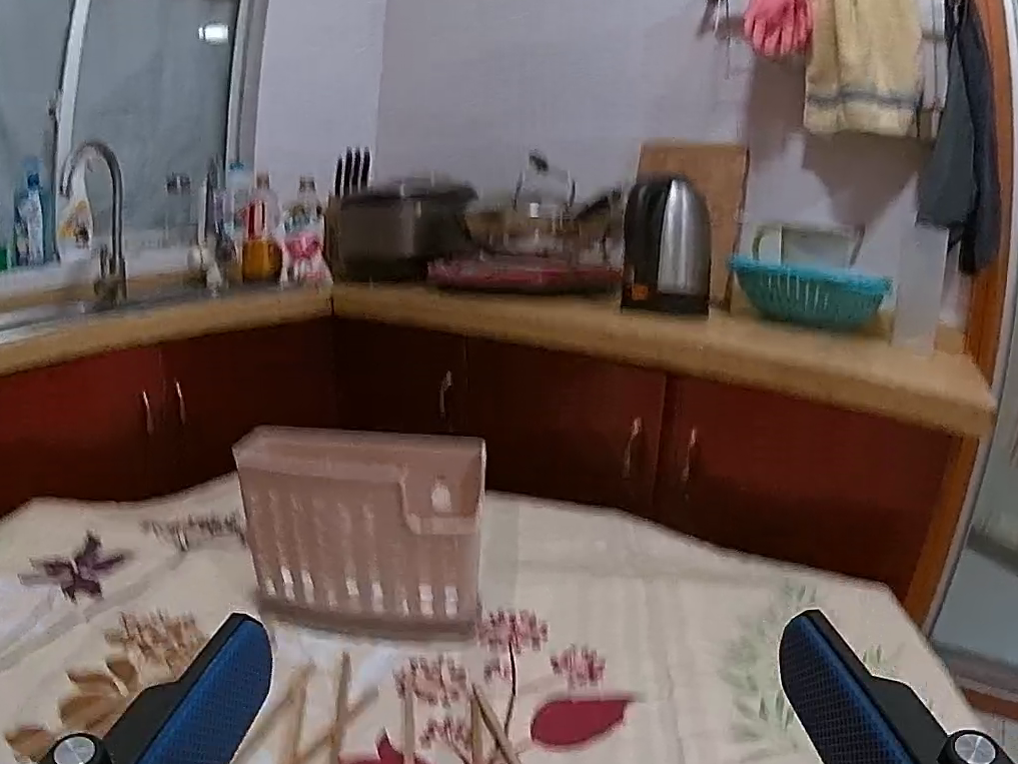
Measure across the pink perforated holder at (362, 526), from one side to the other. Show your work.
True size ≈ 15.6 cm
Edge pixels: (351, 629), (362, 434)
Apparent size = sqrt((362 - 351)^2 + (629 - 434)^2) = 195 px
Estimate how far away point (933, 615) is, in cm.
126.6
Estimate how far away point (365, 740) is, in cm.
36.5
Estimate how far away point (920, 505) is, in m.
0.635
